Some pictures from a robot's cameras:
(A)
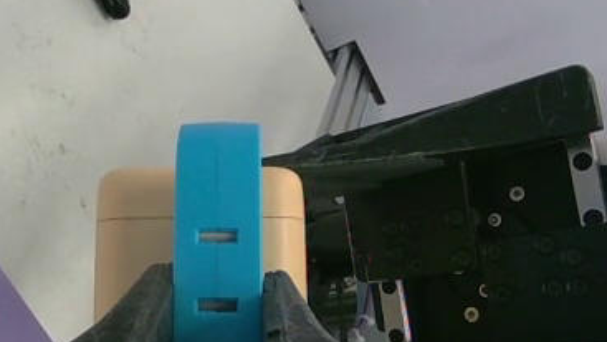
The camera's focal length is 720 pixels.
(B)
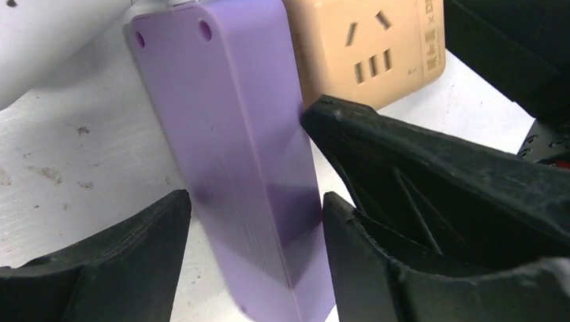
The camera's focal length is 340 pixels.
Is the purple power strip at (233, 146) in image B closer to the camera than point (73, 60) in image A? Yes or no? Yes.
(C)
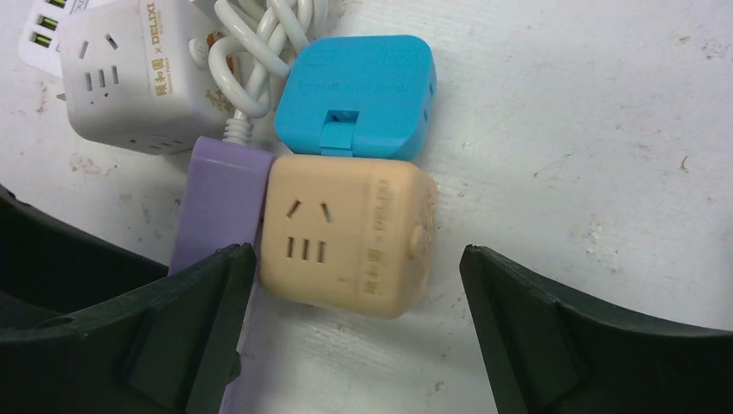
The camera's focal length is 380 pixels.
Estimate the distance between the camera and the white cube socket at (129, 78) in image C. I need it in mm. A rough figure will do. 153 millimetres.
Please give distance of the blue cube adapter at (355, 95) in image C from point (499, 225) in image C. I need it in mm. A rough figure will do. 94 millimetres.
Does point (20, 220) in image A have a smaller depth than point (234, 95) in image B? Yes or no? No.
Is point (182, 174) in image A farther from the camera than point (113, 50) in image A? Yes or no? No.
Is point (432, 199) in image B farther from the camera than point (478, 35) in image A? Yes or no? No.
